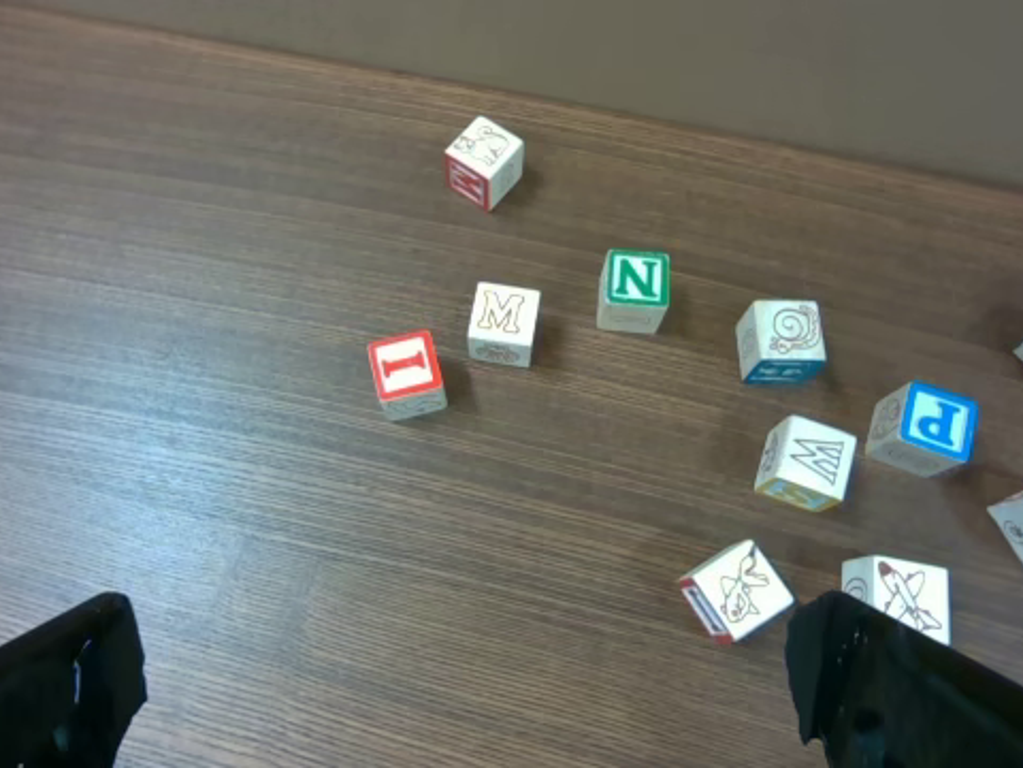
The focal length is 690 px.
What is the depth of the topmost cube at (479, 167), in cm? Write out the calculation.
Physical size ≈ 4.0 cm
Opposite edges: (458, 191), (510, 134)
Apparent size = √((510 - 458)² + (191 - 134)²) = 77 px
Distance = focal length × physical size / apparent size = 690 × 4.0 / 77 = 35.8 cm
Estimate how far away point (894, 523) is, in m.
0.32
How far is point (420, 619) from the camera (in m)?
0.31
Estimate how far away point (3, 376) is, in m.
0.36
